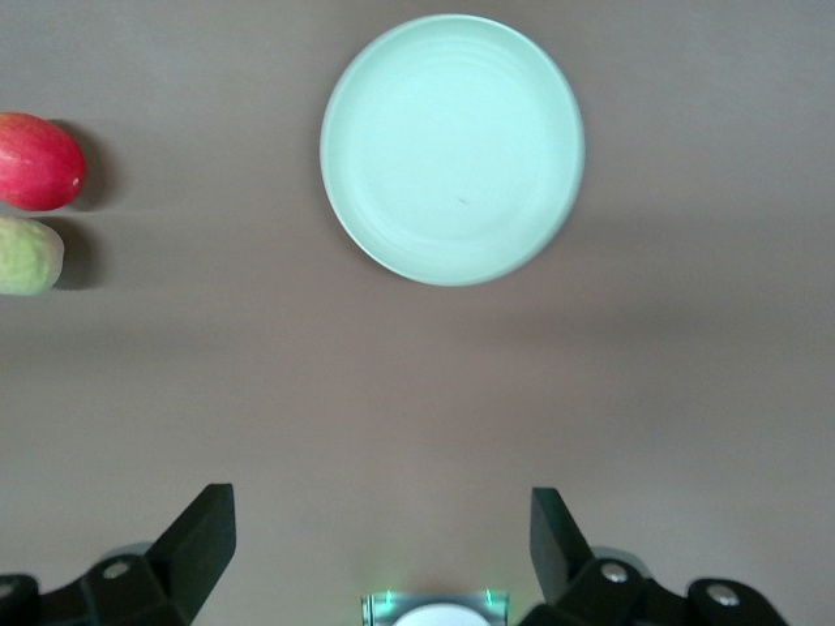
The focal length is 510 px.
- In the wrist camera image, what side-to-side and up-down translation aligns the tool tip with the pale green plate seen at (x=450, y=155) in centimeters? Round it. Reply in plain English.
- 4 cm right and 17 cm up in the gripper's own frame.
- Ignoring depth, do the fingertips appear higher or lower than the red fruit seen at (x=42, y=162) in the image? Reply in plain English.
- In the image, the fingertips appear lower than the red fruit seen at (x=42, y=162).
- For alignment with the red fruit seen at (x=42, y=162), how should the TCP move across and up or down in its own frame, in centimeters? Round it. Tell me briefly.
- The gripper should go 29 cm left and 15 cm up.
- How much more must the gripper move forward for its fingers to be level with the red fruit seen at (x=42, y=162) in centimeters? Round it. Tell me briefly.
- Approximately 26 cm.
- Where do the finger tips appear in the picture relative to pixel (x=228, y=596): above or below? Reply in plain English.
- The finger tips appear above pixel (x=228, y=596) in the picture.
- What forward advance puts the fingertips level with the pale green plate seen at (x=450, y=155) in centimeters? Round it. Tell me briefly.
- Still 32 cm.
